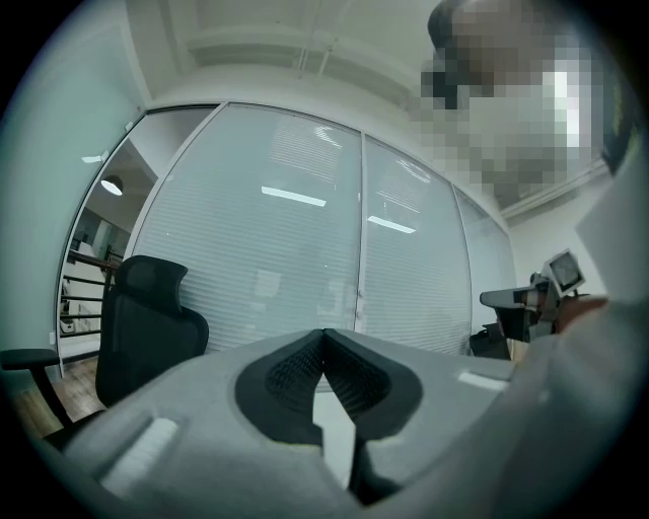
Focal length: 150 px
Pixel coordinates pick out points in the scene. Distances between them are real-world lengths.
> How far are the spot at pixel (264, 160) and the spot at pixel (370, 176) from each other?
Best guess: 0.644 metres.
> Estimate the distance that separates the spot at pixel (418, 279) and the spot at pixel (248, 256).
Around 0.895 metres, point to point.
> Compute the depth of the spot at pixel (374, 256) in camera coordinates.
About 0.754 metres from the camera.
